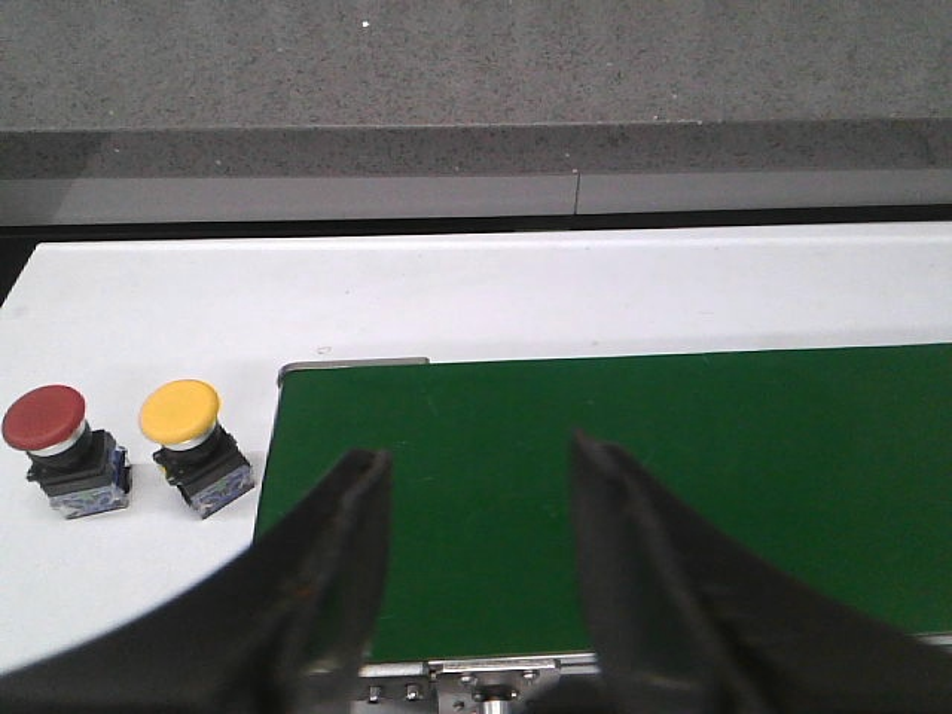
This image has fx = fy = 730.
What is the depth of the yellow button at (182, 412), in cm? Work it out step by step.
Real span: about 3.7 cm
Edges: (142, 412), (217, 412)
Apparent span = 217 - 142 = 75 px
Distance from the camera = focal length * real span / apparent span = 730 * 3.7 / 75 = 36.0 cm
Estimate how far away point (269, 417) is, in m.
0.449
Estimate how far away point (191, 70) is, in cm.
54.3
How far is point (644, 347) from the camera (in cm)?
48.3
